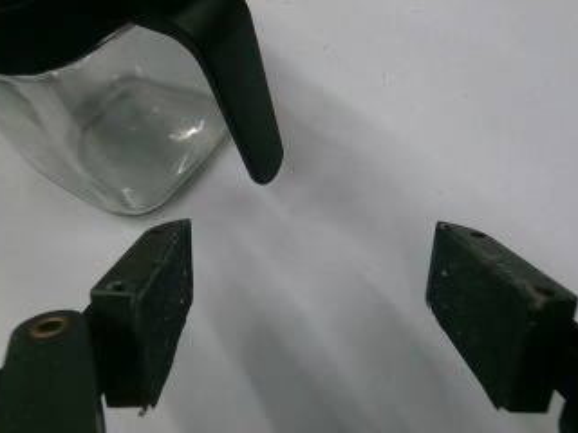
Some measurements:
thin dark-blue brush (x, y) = Not visible
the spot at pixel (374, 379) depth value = 11.1 cm
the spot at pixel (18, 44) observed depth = 8.0 cm
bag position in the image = Not visible
